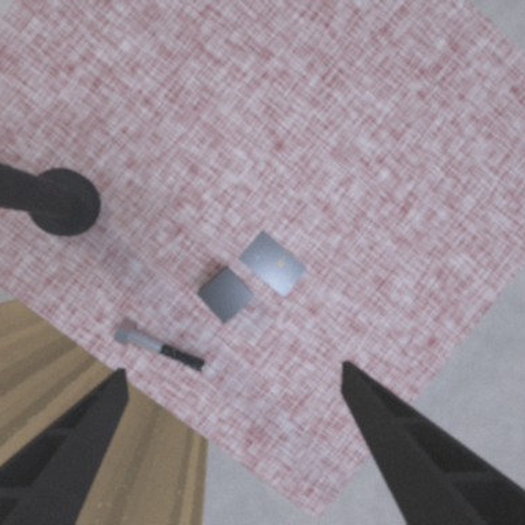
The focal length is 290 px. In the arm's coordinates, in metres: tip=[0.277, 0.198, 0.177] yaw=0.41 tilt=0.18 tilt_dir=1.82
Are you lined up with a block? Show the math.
Block: at (224, 294)
Where the gripper would land: (226, 290)
Offset right in the image ≈ -0.001 m
Offset up in the image ≈ -0.006 m
Image right, in the arm's axes = (cos(yaw), sin(yaw)) = (cos(0.41), sin(0.41)) = (0.917, 0.399)
Image up, in the arm's axes = (-sin(yaw), cos(yaw)) = (-0.399, 0.917)
Move = offset right * image right + offset up * image up = -0.001 * (0.917, 0.399) + (-0.006) * (-0.399, 0.917) = (0.001, -0.006) m
Target = tip + move = (0.277, 0.198) + (0.001, -0.006) = (0.278, 0.192) m
Distance to move = sqrt(0.001^2 + (-0.006)^2) = 0.006 m
Lined up (within 0.02 m)? 0.006 < 0.02, so yes
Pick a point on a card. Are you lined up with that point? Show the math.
Card: at (272, 263)
Where the gripper would land: (226, 290)
Offset right in the image ≈ 0.067 m
Offset up in the image ≈ 0.030 m
Image right, in the arm's axes = (cos(yaw), sin(yaw)) = (cos(0.41), sin(0.41)) = (0.917, 0.399)
Image up, in the arm's axes = (-sin(yaw), cos(yaw)) = (-0.399, 0.917)
Move = offset right * image right + offset up * image up = 0.067 * (0.917, 0.399) + 0.030 * (-0.399, 0.917) = (0.049, 0.054) m
Target = tip + move = (0.277, 0.198) + (0.049, 0.054) = (0.326, 0.252) m
Distance to move = sqrt(0.049^2 + 0.054^2) = 0.073 m
Lined up (within 0.02 m)? 0.073 >= 0.02, so no
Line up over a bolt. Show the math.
Bolt: at (155, 345)
Where the gripper would land: (226, 290)
Offset right in the image ≈ -0.097 m
Offset up in the image ≈ -0.075 m
Image right, in the arm's axes = (cos(yaw), sin(yaw)) = (cos(0.41), sin(0.41)) = (0.917, 0.399)
Image up, in the arm's axes = (-sin(yaw), cos(yaw)) = (-0.399, 0.917)
Move = offset right * image right + offset up * image up = -0.097 * (0.917, 0.399) + (-0.075) * (-0.399, 0.917) = (-0.059, -0.107) m
Target = tip + move = (0.277, 0.198) + (-0.059, -0.107) = (0.218, 0.091) m
Distance to move = sqrt((-0.059)^2 + (-0.107)^2) = 0.122 m
Lined up before moving (within 0.02 m)? 0.122 >= 0.02, so no
